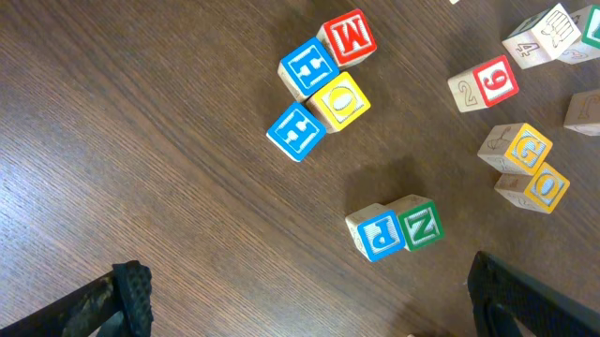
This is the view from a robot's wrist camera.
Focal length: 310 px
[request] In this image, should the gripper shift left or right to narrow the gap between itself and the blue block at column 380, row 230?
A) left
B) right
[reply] B
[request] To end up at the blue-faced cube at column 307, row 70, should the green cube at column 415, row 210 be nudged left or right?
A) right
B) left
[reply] B
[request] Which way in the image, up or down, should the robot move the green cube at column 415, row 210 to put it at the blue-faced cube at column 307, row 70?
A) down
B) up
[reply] B
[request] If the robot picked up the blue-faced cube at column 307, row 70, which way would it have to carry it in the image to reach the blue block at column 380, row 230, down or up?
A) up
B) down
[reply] B
